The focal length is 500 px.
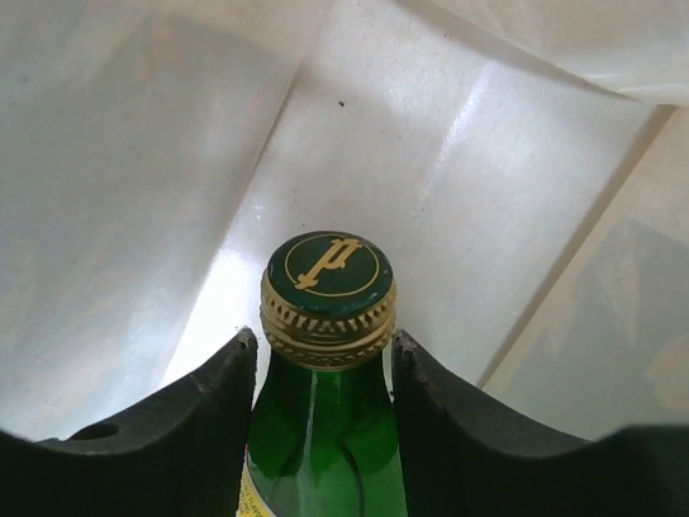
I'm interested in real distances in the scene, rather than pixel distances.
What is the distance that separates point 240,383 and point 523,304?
0.118 metres

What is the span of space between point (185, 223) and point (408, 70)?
0.094 m

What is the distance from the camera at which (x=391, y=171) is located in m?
0.171

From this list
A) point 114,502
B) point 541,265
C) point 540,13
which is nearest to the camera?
point 114,502

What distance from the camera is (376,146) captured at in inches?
6.62

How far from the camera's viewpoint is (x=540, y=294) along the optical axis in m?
0.187

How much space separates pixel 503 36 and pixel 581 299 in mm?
97

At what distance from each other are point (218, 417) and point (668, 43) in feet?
0.542

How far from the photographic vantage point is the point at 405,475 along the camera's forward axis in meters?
0.120

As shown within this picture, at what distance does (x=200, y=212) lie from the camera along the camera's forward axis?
18.0cm

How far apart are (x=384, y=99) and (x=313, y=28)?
0.031 meters

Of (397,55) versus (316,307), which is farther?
(397,55)

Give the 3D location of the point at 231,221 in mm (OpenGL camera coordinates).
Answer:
(-41, 14, -181)

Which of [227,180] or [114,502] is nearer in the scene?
[114,502]

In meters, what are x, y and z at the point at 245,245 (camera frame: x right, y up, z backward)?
(-0.037, 0.005, -0.184)

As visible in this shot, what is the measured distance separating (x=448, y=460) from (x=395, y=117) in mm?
117

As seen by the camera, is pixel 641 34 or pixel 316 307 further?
pixel 641 34

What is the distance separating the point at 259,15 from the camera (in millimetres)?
155

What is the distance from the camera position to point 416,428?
0.107 metres

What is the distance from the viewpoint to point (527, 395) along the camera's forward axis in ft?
0.669

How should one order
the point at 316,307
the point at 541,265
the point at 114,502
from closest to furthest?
the point at 114,502 < the point at 316,307 < the point at 541,265

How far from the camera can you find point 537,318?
0.191m

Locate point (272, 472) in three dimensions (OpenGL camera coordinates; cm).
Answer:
(-1.8, -5.3, -12.0)
